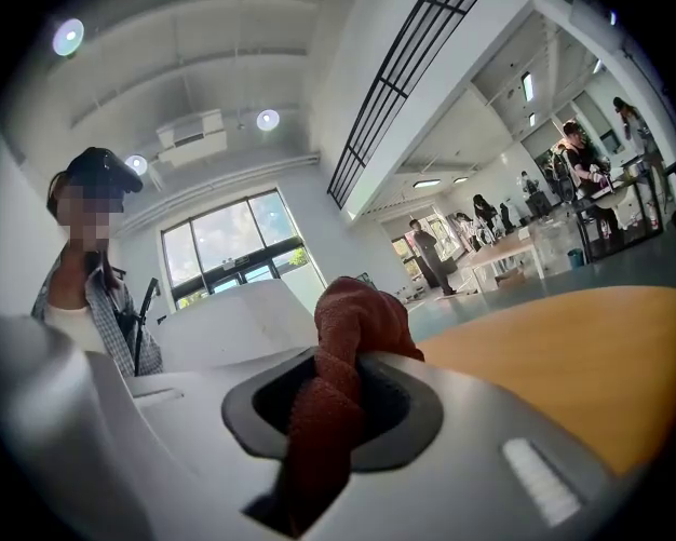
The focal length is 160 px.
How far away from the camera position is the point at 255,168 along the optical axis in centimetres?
363.9

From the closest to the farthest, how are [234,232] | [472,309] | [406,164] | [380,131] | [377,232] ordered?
[472,309] → [380,131] → [406,164] → [234,232] → [377,232]

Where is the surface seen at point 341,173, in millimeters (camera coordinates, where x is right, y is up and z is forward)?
(96, 2404, 3679)

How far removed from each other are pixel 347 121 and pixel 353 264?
3.324 m

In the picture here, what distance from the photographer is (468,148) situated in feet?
9.186

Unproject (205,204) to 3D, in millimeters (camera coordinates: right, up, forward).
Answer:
(-3538, 1754, 3473)

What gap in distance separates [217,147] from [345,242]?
4067 mm

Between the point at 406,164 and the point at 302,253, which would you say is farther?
the point at 302,253

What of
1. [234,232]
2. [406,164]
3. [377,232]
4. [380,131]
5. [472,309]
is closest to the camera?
[472,309]

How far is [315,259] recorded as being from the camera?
12.994 ft

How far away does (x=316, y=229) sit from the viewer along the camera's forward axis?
414.4 cm

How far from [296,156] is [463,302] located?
17.749 feet

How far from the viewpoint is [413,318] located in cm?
274.2

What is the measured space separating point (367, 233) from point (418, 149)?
2.504 metres

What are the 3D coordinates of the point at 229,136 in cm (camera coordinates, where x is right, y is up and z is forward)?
(-285.8, 352.5, 306.9)

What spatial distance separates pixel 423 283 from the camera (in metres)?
4.599

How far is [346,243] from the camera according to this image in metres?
4.261

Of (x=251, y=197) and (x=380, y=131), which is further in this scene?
(x=251, y=197)

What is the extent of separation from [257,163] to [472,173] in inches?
286.03

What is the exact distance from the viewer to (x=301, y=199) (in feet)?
13.823

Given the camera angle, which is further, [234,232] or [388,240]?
[388,240]

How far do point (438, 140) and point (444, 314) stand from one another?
3.090m

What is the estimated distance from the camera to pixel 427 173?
3.157 m
